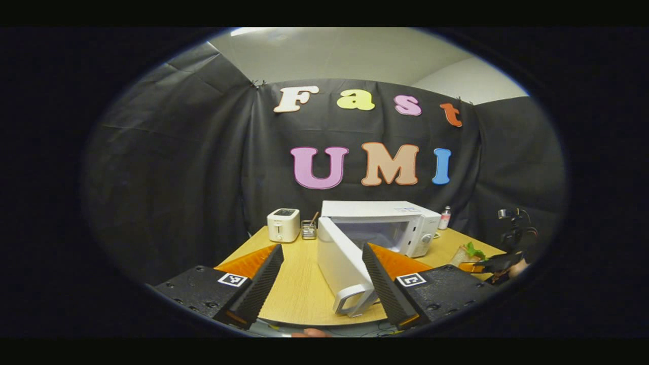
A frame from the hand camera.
Seen from the camera, the spot at (212, 206) lies at a depth of 664 millimeters.
In this image, the depth of the spot at (357, 187) is roughly 856 millimeters.
Between the spot at (357, 187) and the spot at (226, 101), the distance is 917 millimeters.
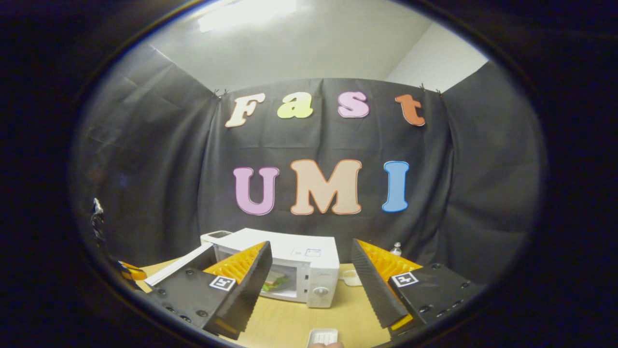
Seen from the camera, the spot at (185, 147) lies at a depth of 742 millimeters.
In this image, the depth of the spot at (323, 139) is roughly 815 millimeters.
Between the spot at (384, 127) and the spot at (349, 258), the distance is 859 millimeters.
